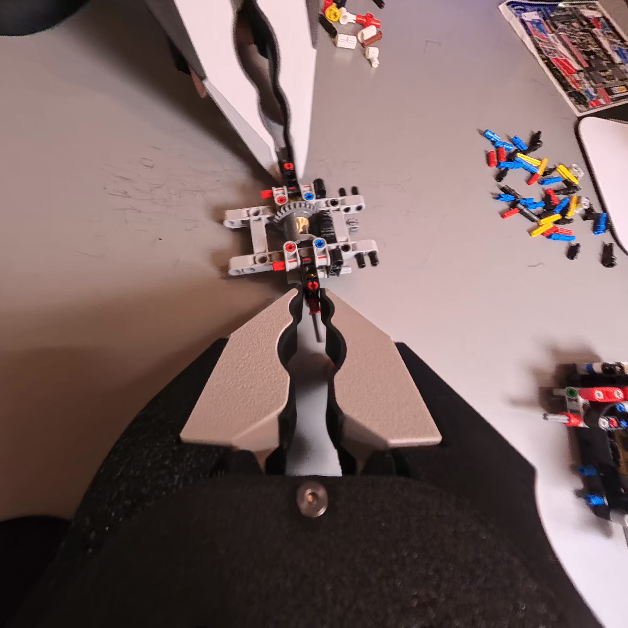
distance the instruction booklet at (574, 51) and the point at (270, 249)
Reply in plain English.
I get 459 mm.
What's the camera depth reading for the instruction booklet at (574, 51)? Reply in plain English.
About 315 mm.
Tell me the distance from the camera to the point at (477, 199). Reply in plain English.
It's roughly 219 mm from the lens.
